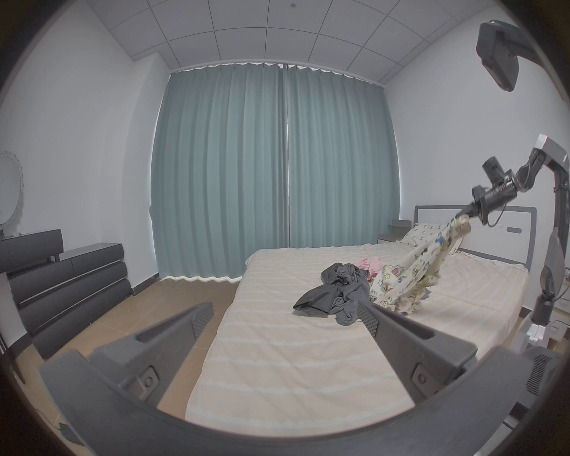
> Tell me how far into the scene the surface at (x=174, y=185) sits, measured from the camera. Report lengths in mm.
1527 millimeters
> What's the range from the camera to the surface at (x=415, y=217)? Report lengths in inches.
63.4 inches
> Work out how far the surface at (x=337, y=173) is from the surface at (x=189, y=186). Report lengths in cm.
176.6 centimeters
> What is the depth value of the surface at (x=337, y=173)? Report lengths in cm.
176.8 centimeters
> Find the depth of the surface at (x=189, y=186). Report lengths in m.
1.559 meters
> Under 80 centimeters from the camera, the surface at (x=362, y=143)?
no
